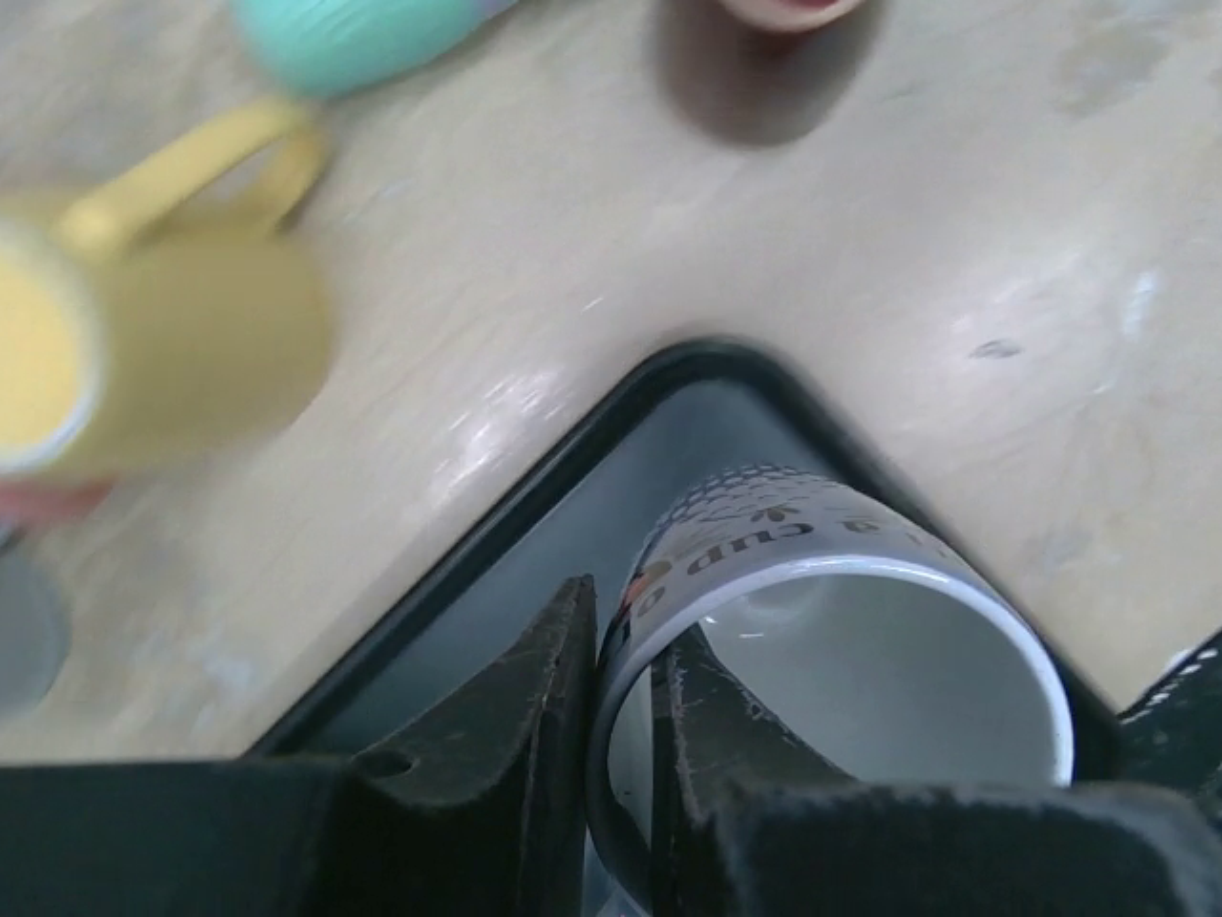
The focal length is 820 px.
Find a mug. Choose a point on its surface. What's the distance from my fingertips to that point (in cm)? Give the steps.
Where the fingertips would meet: pixel (625, 600), depth: about 14.8 cm
Mug: pixel (92, 325), depth: about 17.6 cm
Forward = object depth - fingertip depth = 17.6 - 14.8 = 2.8 cm
Right of the fingertips: about -11.7 cm
Down from the fingertips: about -5.4 cm
Distance = sqrt(forward^2 + right^2 + down^2) = sqrt(2.8^2 + (-11.7)^2 + (-5.4)^2) = 13.2 cm
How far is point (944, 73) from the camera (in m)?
0.262
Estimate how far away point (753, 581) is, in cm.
11.0
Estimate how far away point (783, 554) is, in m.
0.112
